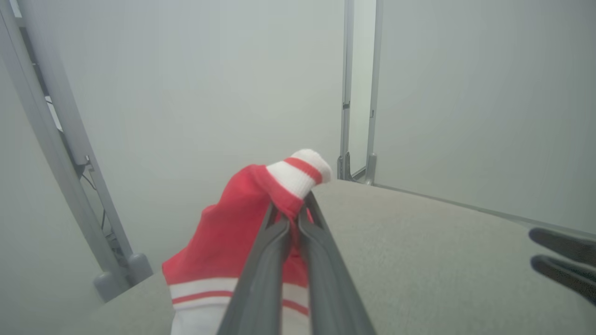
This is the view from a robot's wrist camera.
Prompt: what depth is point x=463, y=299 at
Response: 27 centimetres.

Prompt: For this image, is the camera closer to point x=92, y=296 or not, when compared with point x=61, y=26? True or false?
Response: False.

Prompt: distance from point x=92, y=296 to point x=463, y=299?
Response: 71 centimetres.

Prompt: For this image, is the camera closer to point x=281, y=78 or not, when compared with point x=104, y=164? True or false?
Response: False.

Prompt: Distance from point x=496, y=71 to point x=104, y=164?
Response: 115 centimetres.

